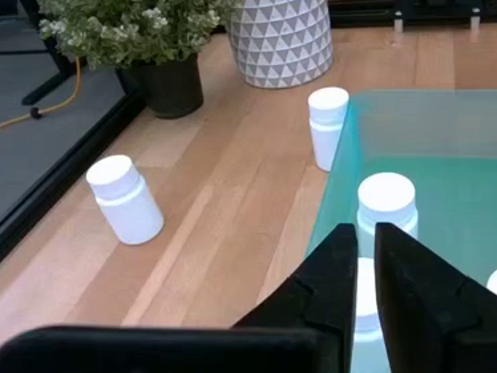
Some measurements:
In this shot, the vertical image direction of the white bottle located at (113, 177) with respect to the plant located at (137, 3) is down.
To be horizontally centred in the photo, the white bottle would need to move right.
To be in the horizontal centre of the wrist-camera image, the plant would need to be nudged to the right.
